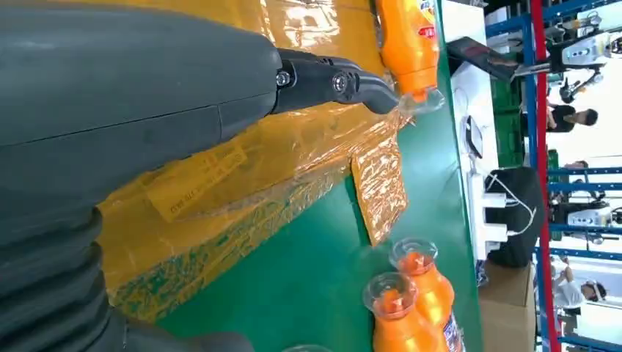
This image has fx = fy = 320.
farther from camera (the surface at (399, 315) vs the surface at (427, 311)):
the surface at (427, 311)
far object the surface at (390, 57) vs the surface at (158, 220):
the surface at (390, 57)
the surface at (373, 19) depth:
0.427 m
